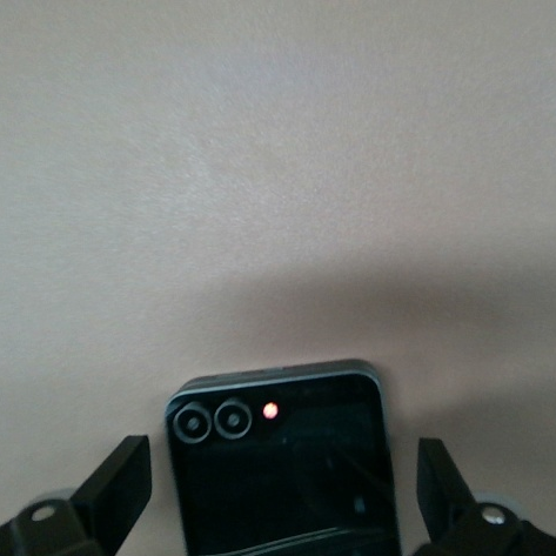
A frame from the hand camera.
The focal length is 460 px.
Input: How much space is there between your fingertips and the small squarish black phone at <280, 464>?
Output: 17 mm
